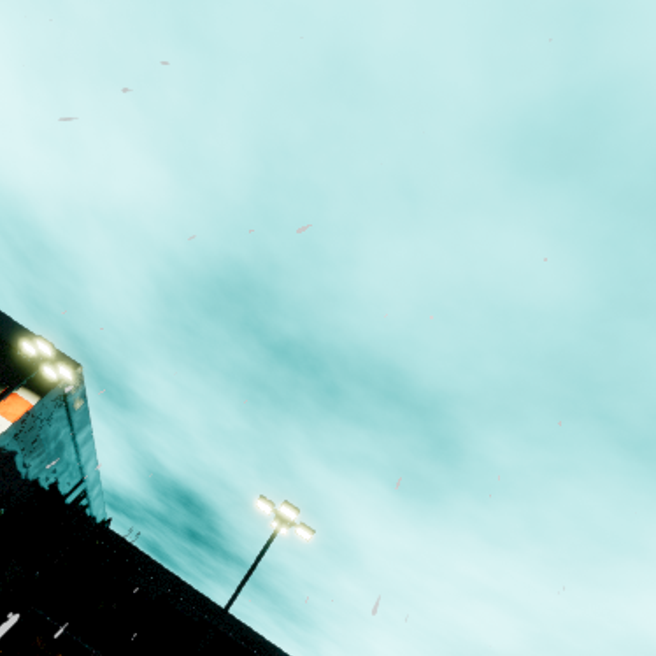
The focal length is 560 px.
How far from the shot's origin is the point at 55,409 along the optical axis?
25.4 metres

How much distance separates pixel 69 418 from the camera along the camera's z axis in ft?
88.0

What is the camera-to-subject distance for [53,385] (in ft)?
78.3

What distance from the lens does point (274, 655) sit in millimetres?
39345

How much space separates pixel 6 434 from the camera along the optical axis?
74.2 feet

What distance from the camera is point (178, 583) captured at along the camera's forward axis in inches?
1599

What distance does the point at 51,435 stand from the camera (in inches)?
1045

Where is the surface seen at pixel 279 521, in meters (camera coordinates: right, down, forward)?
(-1.74, 7.22, 21.05)

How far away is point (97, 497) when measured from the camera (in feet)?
118

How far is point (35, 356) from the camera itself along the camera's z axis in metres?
23.1
